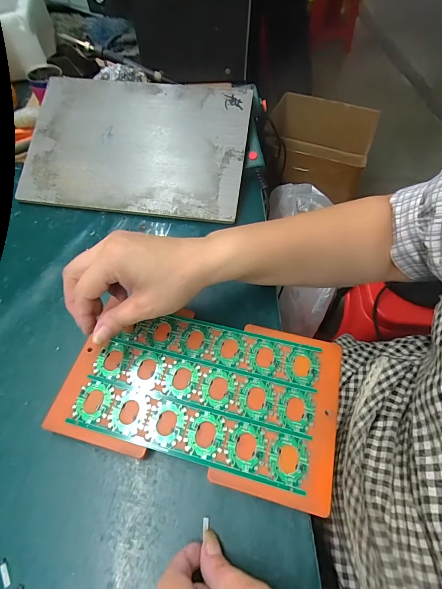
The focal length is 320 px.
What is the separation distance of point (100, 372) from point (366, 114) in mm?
1460

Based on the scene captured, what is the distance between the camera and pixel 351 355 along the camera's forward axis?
16.93 inches

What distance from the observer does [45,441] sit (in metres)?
0.277

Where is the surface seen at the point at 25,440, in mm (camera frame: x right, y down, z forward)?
(-173, 129, 278)

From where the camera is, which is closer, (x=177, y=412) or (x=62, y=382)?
(x=177, y=412)

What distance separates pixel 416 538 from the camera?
0.246 m

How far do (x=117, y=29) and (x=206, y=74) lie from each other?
0.212 m

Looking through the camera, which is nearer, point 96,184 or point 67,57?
point 96,184

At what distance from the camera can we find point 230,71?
0.581 metres

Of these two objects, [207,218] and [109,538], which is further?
[207,218]

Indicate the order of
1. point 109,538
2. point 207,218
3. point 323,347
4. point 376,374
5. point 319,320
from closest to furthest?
point 109,538 < point 323,347 < point 376,374 < point 207,218 < point 319,320

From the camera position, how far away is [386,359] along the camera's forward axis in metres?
0.368

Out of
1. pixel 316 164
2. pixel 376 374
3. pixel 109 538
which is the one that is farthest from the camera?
pixel 316 164

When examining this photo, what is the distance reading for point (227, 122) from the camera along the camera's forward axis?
0.434 metres

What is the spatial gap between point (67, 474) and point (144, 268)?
0.186 meters

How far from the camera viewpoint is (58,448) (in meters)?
0.274

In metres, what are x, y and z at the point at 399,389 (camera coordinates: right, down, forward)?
(0.188, 0.100, 0.332)

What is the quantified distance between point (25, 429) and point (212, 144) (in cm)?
39.2

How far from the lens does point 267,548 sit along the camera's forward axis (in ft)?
0.763

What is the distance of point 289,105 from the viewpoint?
4.007ft

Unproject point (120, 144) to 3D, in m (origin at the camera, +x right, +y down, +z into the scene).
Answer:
(-0.140, -0.209, 0.438)

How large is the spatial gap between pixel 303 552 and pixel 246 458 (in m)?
0.074

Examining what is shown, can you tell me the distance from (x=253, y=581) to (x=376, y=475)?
0.480 feet
